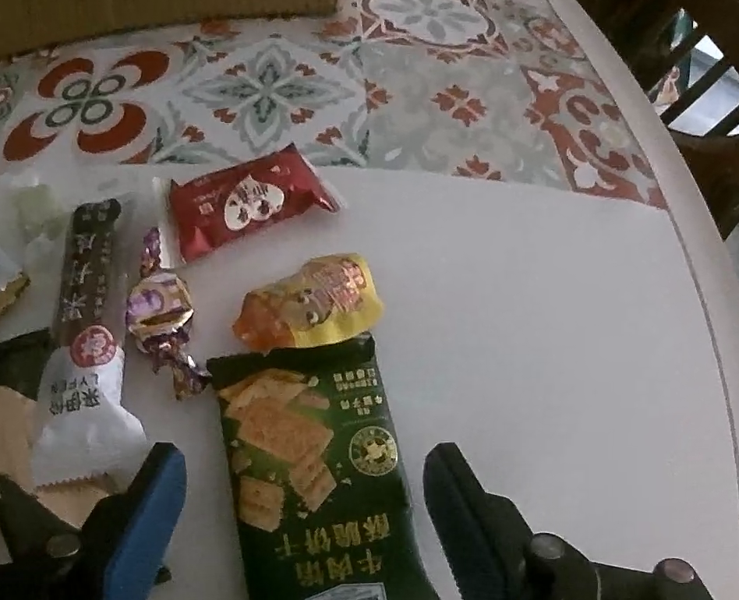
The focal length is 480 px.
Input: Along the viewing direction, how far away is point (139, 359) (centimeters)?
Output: 13.4 centimeters
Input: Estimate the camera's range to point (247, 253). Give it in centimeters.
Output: 15.7 centimeters
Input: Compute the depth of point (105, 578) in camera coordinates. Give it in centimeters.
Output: 5.7 centimeters
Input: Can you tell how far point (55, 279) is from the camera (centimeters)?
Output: 14.2 centimeters
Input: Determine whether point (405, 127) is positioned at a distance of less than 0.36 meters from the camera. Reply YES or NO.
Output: YES
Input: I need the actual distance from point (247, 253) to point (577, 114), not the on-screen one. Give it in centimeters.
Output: 18.7 centimeters
